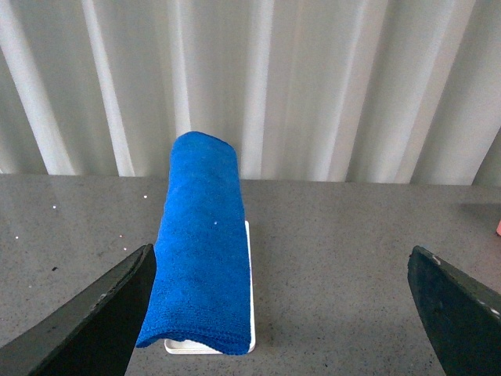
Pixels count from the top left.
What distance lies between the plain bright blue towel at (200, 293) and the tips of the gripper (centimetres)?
18.5 cm.
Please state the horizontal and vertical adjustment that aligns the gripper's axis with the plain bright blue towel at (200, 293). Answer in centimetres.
Left 5.1 cm and down 13.9 cm.
